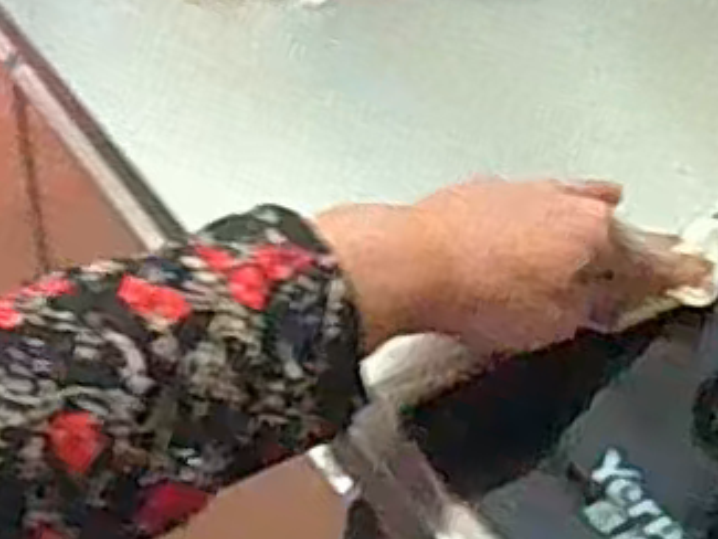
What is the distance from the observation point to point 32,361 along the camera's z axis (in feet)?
1.113

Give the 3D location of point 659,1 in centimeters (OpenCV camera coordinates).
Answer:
(19.7, -17.8, 86.7)

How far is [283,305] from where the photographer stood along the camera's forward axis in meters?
0.396

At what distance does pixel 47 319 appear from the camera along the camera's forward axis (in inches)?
13.90

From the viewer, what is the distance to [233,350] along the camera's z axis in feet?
1.269

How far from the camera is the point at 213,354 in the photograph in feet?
1.243

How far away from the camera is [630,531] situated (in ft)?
1.602

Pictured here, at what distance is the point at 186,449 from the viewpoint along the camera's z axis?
38.0 cm

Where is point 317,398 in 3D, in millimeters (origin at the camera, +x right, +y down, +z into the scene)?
(-14, 40, 411)

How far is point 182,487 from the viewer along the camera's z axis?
0.385m

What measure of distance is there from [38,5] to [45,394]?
649 mm

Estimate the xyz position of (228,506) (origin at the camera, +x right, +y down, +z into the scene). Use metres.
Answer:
(-0.128, 0.229, 1.269)

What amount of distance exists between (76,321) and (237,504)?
938 millimetres

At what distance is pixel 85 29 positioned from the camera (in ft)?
3.104
